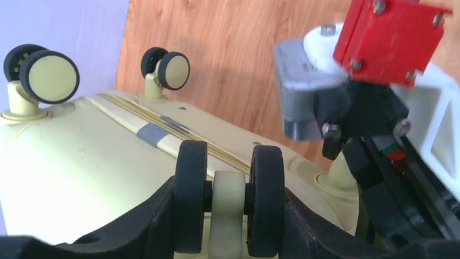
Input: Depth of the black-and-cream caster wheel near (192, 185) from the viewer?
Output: 0.114 m
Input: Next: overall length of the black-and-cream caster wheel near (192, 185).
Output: 0.045 m
